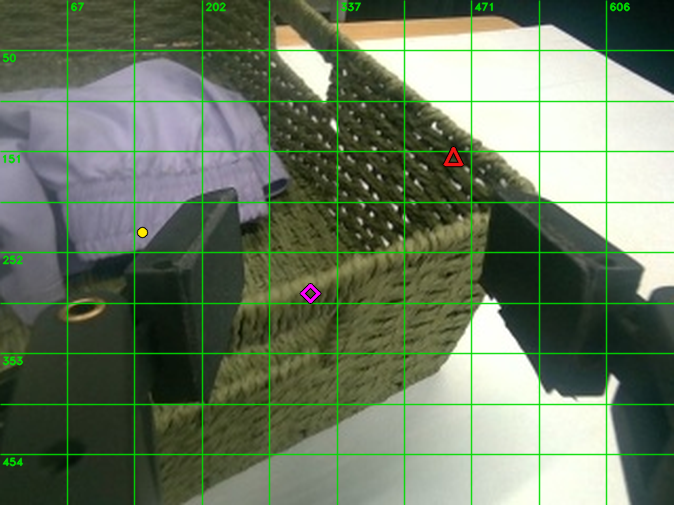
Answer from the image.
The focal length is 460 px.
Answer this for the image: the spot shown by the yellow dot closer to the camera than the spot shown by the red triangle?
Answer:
no
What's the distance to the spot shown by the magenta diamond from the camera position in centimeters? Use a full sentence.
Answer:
The camera is separated from the spot shown by the magenta diamond by 11.9 cm.
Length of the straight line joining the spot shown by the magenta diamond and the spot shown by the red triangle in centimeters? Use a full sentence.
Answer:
distance from the spot shown by the magenta diamond to the spot shown by the red triangle is roughly 10.4 cm
